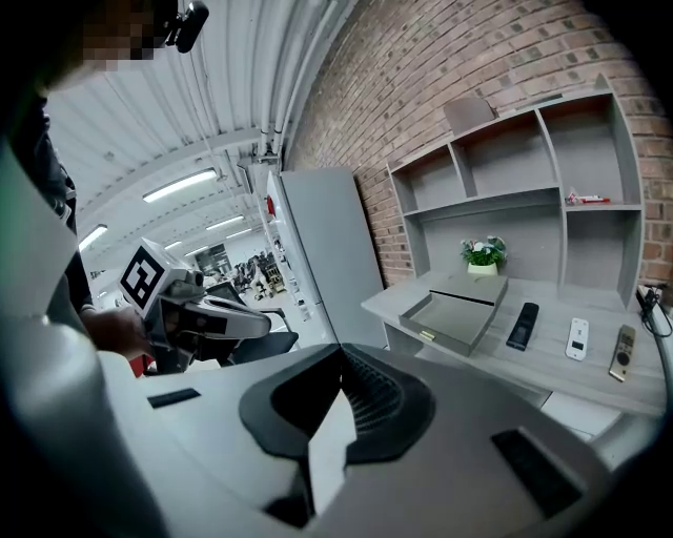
| point (381, 137) vs point (363, 141) closest | Point (381, 137). |
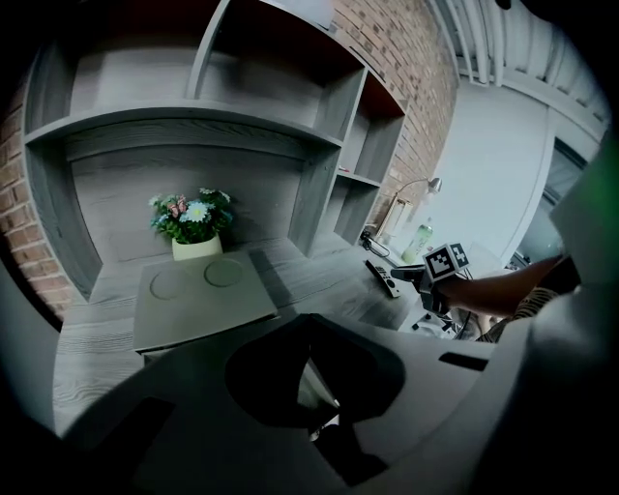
| point (419, 217) vs point (330, 294) closest | Point (330, 294). |
